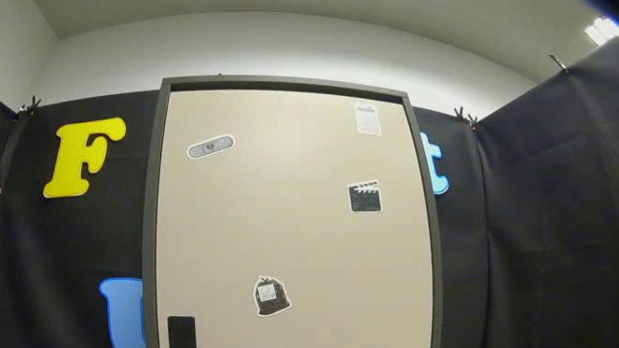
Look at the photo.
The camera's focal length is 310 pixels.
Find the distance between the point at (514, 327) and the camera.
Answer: 0.768 metres
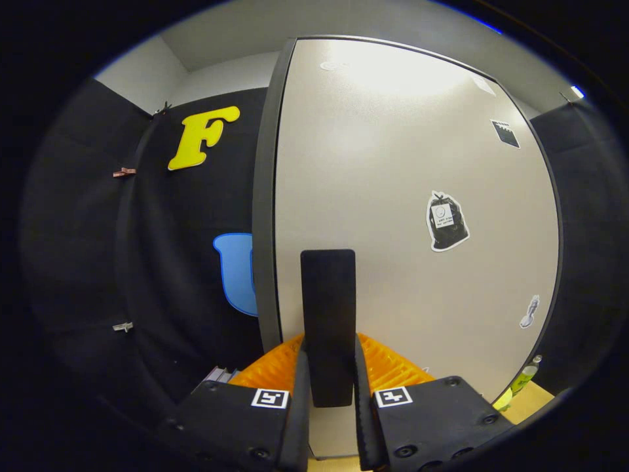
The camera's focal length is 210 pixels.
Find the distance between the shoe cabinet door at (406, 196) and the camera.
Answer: 0.157 metres
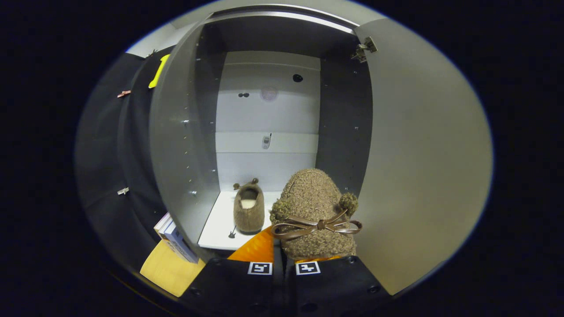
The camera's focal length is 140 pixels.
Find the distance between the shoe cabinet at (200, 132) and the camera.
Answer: 0.296 metres
